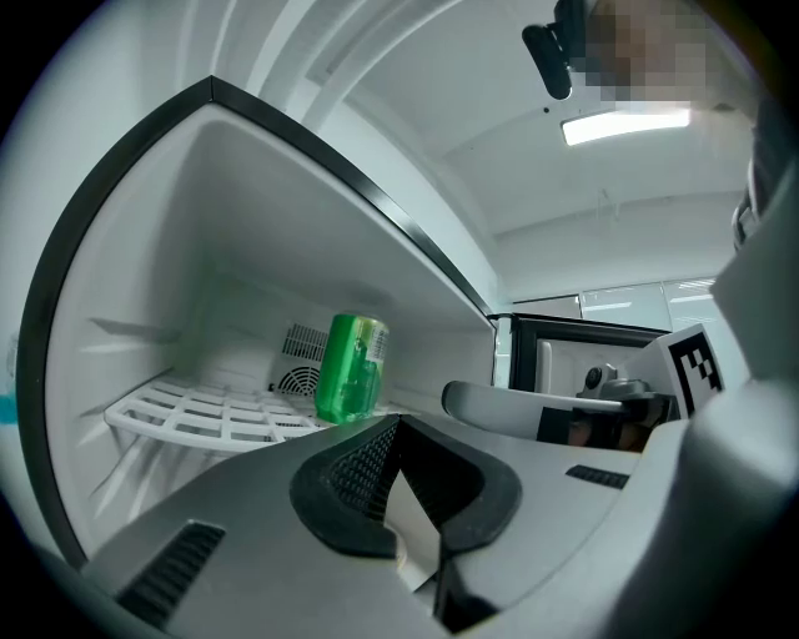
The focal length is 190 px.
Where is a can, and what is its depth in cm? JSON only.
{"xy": [351, 376], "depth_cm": 17.4}
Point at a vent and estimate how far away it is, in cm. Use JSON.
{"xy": [306, 342], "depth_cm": 27.0}
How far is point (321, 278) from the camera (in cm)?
19.4
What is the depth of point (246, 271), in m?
0.187
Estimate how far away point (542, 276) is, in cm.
205.8
